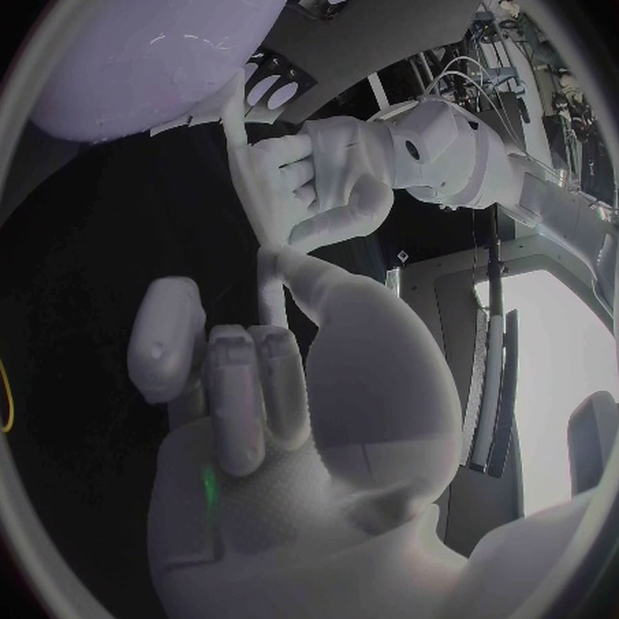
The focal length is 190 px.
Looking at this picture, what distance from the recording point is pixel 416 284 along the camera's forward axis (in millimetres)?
2818

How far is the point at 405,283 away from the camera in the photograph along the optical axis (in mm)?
2985

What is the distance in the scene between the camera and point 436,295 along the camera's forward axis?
2.426 meters

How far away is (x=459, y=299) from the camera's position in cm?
211.9

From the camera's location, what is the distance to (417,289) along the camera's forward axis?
2750mm

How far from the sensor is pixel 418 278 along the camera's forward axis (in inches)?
113.70

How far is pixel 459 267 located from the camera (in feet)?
8.068

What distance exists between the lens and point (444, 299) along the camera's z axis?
7.514ft
